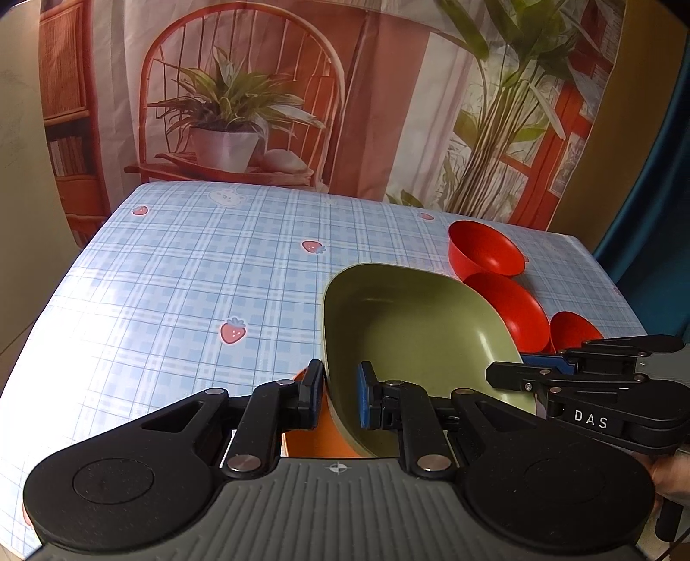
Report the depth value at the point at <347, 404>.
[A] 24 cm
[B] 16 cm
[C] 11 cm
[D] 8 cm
B

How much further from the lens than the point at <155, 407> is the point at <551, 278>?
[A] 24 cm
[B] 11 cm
A

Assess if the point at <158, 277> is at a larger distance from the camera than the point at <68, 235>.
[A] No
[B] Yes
A

